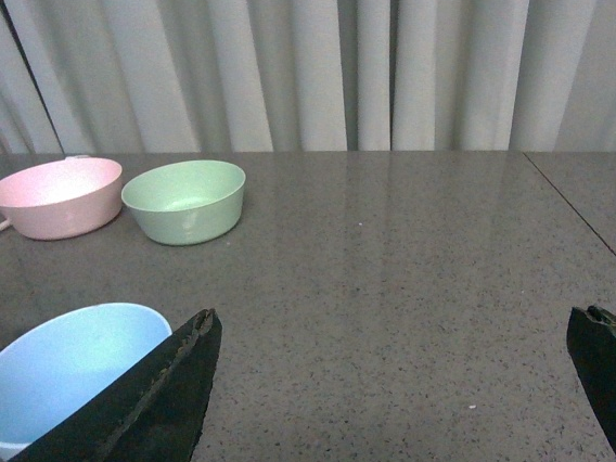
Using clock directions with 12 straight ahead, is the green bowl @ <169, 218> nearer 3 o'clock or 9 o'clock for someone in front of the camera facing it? 3 o'clock
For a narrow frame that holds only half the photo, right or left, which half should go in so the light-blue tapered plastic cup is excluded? right
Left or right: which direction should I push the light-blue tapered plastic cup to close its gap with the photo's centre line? right
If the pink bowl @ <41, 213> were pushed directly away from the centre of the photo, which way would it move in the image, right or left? left
